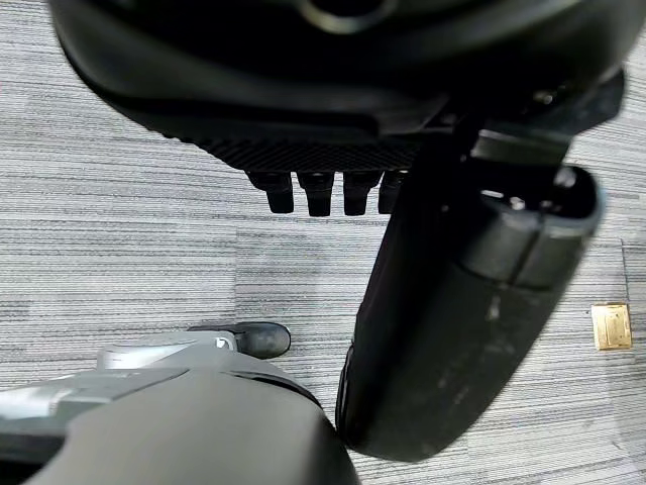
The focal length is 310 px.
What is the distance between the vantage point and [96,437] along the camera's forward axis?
0.092 meters

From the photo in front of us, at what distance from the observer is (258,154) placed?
0.075m

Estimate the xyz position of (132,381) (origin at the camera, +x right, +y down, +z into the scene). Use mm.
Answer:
(-78, 46, 114)

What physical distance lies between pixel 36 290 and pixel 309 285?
1.528ft

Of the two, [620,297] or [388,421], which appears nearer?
[388,421]

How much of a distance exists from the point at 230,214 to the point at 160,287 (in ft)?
0.599

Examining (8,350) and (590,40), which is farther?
(8,350)

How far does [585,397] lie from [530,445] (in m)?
0.194

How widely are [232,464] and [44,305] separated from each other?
2.084 ft

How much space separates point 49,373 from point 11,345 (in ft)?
0.255

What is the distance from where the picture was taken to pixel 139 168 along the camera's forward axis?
1.865ft

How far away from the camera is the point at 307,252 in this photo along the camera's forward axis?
2.036 ft

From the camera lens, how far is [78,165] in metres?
0.545

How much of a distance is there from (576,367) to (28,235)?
46.32 inches

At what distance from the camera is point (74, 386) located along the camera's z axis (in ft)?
0.651

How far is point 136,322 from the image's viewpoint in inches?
21.38

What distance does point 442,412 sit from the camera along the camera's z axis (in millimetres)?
60

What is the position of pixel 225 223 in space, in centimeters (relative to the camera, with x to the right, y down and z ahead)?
(-22.3, -6.5, 59.0)

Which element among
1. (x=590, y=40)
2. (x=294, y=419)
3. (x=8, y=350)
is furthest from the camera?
(x=8, y=350)

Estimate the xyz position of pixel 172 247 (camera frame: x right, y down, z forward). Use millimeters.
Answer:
(-313, -19, 567)

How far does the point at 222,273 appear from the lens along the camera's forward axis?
57.9 centimetres

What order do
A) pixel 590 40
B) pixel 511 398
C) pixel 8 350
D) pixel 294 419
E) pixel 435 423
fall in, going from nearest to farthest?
1. pixel 590 40
2. pixel 435 423
3. pixel 294 419
4. pixel 8 350
5. pixel 511 398

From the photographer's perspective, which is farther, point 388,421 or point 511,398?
point 511,398
